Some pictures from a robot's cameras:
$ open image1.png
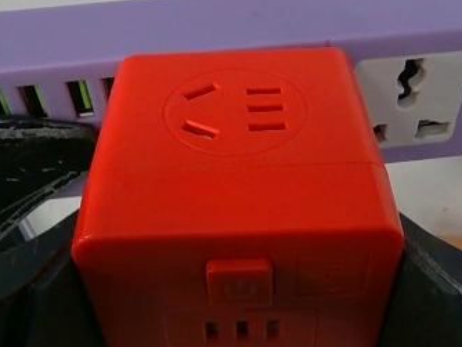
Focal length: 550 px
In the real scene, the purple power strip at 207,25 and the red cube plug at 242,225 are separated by 2.7 inches, point to point.
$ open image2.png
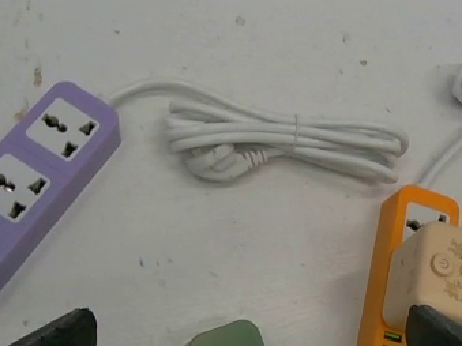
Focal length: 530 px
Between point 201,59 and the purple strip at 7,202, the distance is 7.1 inches.
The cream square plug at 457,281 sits 11.2 inches from the camera.
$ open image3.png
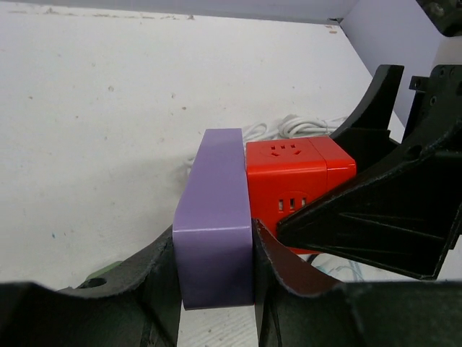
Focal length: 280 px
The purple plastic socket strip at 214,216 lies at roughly 4.5 inches from the camera.
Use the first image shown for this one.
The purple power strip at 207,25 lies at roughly 5.6 inches from the camera.
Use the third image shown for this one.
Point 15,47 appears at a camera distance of 14.7 inches.
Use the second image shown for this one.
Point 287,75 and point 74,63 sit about 6.3 inches from each other.
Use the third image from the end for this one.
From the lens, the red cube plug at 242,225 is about 3.7 inches away.
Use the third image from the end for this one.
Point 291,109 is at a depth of 4.4 inches.
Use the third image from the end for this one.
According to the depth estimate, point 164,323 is 4.3 inches from the camera.
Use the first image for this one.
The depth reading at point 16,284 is 3.3 inches.
